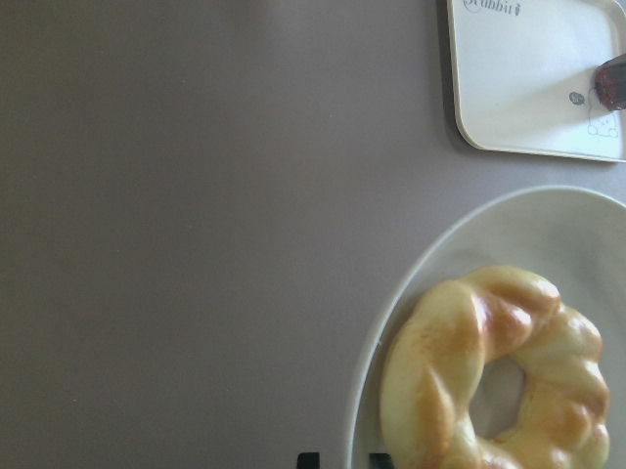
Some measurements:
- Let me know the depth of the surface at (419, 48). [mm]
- It's roughly 462 mm from the lens.
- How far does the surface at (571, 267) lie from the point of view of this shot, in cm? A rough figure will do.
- The camera is 21 cm from the surface at (571, 267).
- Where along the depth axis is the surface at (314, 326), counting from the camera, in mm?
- Looks like 387 mm.
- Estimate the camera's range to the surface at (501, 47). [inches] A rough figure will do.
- About 20 in from the camera.
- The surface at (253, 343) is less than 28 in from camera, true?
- Yes.
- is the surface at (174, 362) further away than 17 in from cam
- No.
